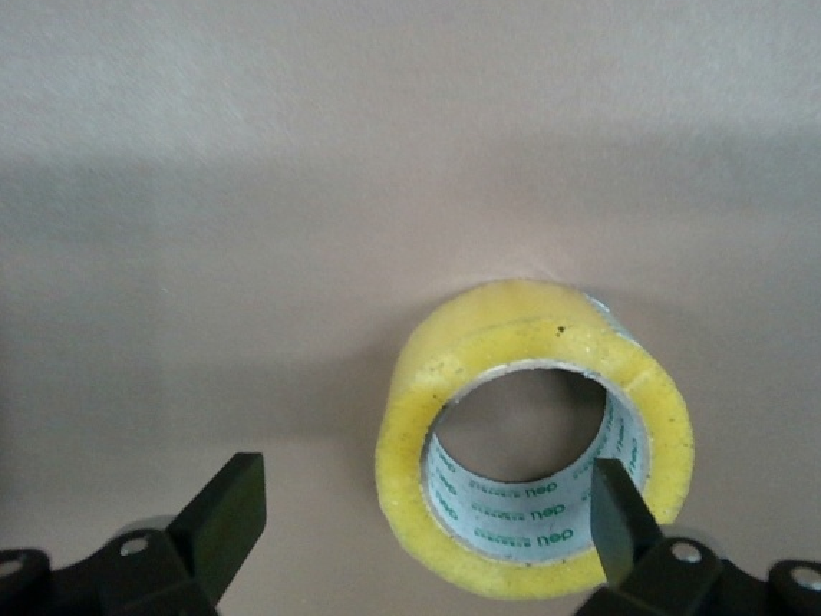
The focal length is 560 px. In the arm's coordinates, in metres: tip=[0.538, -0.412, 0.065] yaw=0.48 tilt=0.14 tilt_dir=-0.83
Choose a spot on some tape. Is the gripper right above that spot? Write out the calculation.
Tape: pixel (431, 417)
Where the gripper would land: (430, 454)
Error right in the image ≈ 0.001 m
Error up in the image ≈ 0.014 m
Image right, in the arm's axes = (cos(yaw), sin(yaw)) = (cos(0.48), sin(0.48)) = (0.887, 0.462)
Image up, in the arm's axes = (-sin(yaw), cos(yaw)) = (-0.462, 0.887)
Move = error right × image right + error up × image up = 0.001 × (0.887, 0.462) + 0.014 × (-0.462, 0.887) = (-0.006, 0.013) m
Target = tip + move = (0.538, -0.412) + (-0.006, 0.013) = (0.532, -0.399) m
Length of the move = √((-0.006)² + 0.013²) = 0.014 m
Lined up (within 0.02 m)? 0.014 < 0.02, so yes
